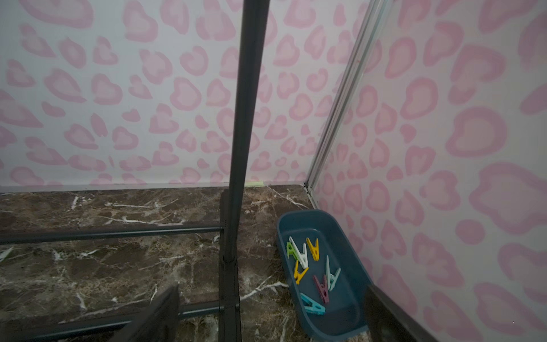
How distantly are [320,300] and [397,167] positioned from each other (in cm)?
30.4

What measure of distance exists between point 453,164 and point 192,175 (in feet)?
1.99

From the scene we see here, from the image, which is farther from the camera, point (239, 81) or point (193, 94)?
point (193, 94)

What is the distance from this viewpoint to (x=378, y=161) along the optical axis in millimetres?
448

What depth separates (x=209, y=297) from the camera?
1.215ft

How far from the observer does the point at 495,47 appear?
255mm

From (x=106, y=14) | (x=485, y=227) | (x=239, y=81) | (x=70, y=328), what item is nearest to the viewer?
(x=239, y=81)

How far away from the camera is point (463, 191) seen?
0.955 feet

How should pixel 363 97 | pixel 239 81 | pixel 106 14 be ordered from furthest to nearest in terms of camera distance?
pixel 363 97 → pixel 106 14 → pixel 239 81

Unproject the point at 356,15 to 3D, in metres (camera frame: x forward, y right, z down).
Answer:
(0.436, 0.194, -0.332)

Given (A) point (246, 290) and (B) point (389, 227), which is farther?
(B) point (389, 227)

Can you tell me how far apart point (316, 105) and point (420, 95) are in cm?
24.7

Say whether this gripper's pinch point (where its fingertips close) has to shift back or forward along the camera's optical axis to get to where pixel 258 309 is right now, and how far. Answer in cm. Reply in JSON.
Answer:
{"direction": "back", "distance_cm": 2.3}

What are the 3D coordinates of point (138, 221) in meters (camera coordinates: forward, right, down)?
(0.457, -0.319, 0.111)

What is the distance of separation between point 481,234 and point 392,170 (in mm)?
168

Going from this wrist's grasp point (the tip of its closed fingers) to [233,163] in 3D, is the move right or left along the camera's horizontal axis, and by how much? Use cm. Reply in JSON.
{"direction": "left", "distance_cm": 4.2}

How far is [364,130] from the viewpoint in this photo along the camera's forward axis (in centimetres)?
48.7

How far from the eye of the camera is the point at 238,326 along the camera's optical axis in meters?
0.32

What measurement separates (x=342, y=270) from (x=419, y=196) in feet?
0.75

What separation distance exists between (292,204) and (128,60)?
516 mm

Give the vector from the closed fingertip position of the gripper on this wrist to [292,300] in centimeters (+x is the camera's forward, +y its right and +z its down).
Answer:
(29.5, 4.2, 19.4)

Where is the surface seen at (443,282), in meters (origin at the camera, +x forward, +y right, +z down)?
(0.319, 0.288, 0.173)

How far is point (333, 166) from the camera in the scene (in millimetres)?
609

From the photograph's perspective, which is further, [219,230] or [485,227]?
[219,230]

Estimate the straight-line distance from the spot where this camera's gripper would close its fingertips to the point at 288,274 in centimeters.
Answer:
32.9

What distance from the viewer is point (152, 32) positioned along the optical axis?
378 mm

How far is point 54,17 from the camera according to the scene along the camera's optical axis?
336mm
